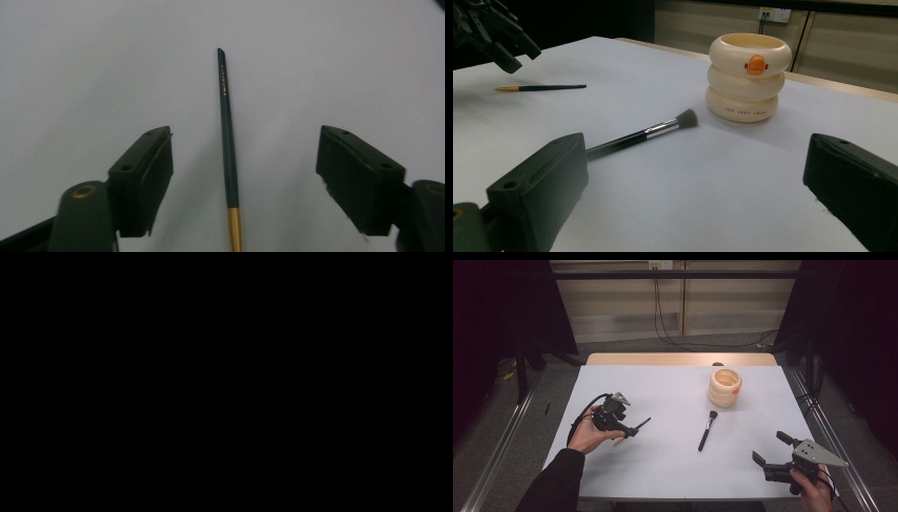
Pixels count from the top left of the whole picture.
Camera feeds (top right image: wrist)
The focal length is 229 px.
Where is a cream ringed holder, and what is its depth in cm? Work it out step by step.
Location: (750, 75)
Edge pixels: (707, 74), (784, 81)
Size in pixels = sqrt((784 - 707)^2 + (81 - 74)^2) = 77 px
Real size: about 9.8 cm
Distance from the camera = focal length * real size / size in pixels = 229 * 9.8 / 77 = 29.1 cm
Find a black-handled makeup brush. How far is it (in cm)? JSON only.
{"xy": [642, 135], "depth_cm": 27.3}
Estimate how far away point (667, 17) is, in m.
1.700
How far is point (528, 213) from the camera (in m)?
0.057
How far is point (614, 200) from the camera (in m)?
0.207
